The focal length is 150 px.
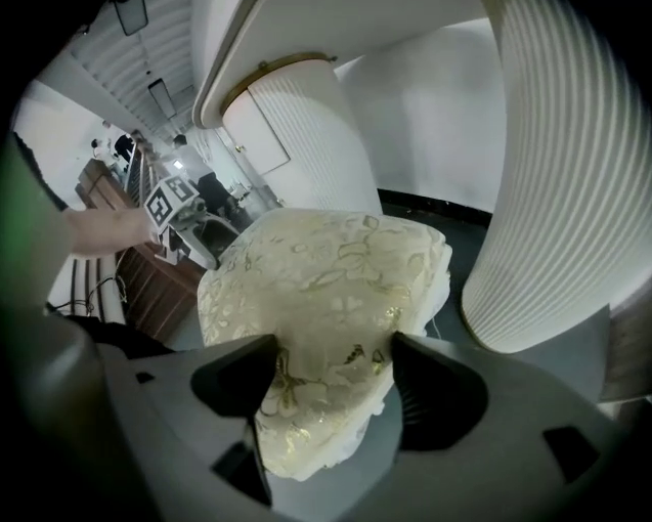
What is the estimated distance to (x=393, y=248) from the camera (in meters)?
0.11

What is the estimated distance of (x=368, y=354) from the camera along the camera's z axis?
8.1cm

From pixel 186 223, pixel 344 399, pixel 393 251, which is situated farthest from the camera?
pixel 186 223

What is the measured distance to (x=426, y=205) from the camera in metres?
0.70

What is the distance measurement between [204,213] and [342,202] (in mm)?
419

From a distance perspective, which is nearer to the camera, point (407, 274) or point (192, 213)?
point (407, 274)

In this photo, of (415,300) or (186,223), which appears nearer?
(415,300)

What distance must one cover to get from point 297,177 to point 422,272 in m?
0.49

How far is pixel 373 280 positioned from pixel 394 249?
0.098 feet

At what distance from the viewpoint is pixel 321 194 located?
1.654ft

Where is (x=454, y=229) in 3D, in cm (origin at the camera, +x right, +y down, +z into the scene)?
(58.2, -14.1, 57.0)

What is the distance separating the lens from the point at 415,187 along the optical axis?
0.68 metres

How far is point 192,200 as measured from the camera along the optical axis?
0.755 ft

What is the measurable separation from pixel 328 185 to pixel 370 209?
237 millimetres

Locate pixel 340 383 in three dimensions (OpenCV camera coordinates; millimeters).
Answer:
(8, 72, 77)

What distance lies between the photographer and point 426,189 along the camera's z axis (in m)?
0.64

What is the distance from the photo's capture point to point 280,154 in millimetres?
412

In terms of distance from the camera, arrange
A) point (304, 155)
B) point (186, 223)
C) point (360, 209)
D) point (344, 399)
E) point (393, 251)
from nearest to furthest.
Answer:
point (344, 399) < point (393, 251) < point (186, 223) < point (304, 155) < point (360, 209)

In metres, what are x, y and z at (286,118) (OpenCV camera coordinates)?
(-0.111, -0.390, 0.326)

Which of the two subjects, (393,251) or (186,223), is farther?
(186,223)

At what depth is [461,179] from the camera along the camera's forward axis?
467 mm

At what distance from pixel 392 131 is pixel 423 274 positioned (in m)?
0.77

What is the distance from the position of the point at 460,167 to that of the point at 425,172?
164 mm
